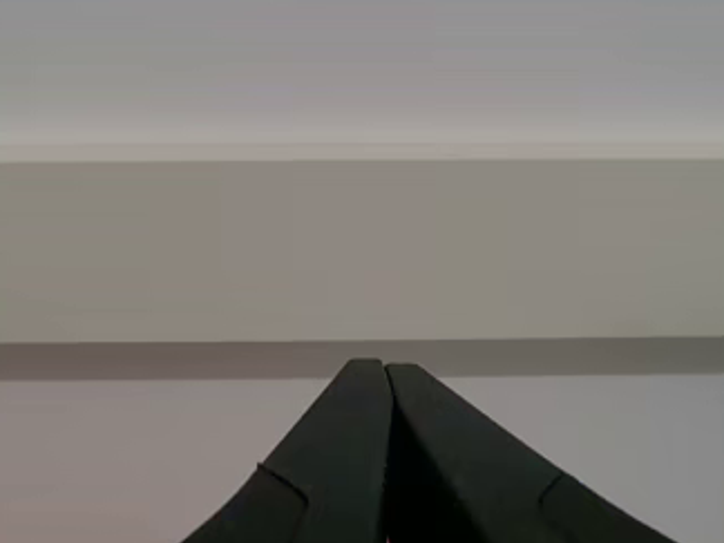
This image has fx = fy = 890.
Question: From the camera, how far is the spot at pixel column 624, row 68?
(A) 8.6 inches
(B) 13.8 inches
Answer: A

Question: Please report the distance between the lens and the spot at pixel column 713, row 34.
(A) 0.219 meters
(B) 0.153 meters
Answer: A

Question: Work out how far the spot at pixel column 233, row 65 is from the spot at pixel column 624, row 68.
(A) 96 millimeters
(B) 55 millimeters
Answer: A

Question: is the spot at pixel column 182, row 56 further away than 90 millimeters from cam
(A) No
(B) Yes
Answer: B

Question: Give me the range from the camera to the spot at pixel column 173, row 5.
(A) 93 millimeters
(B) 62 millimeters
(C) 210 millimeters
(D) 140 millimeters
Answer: C

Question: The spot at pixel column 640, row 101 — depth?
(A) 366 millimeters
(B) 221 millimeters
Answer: B

